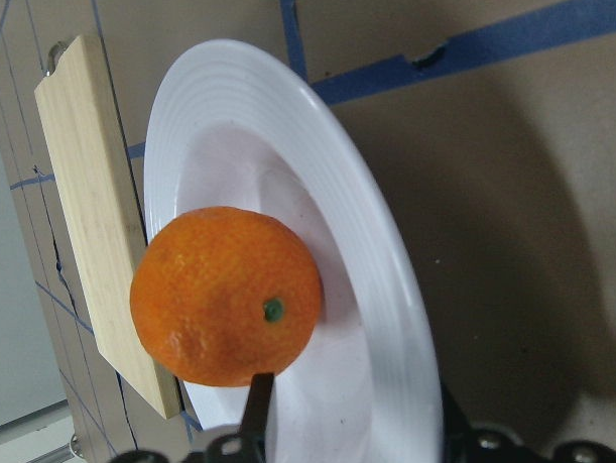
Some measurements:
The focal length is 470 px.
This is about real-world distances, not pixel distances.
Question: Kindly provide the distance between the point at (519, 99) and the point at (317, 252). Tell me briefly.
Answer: About 9.6 centimetres, straight-line.

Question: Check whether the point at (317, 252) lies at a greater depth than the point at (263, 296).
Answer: Yes

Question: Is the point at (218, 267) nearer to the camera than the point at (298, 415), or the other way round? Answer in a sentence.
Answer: That would be the point at (218, 267).

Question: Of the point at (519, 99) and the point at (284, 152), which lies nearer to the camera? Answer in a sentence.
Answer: The nearer one is the point at (519, 99).

